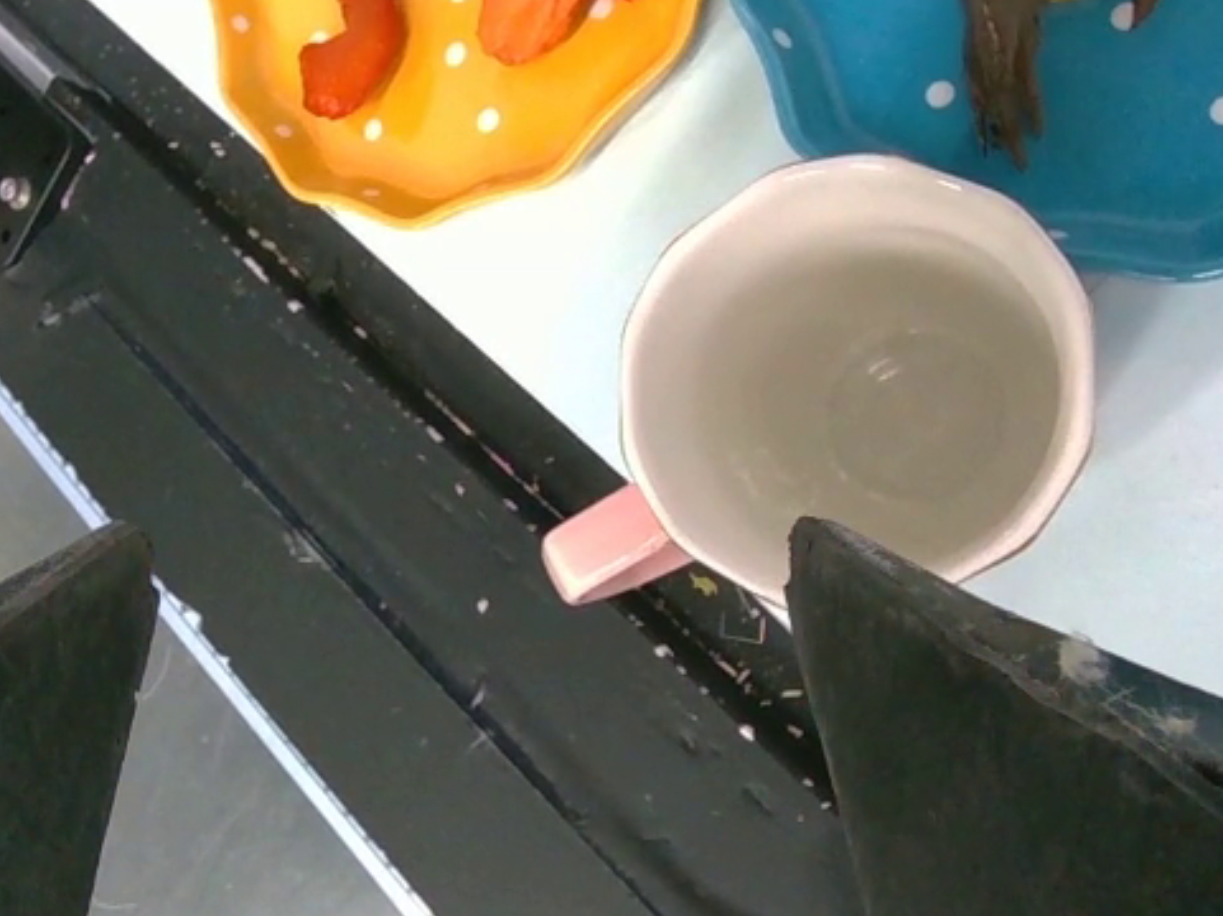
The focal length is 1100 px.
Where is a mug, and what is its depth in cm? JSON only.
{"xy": [855, 349], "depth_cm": 28.1}
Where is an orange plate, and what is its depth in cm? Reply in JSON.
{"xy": [474, 128], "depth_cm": 35.9}
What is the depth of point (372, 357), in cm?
39.5
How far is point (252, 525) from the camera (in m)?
0.40
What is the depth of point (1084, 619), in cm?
27.1
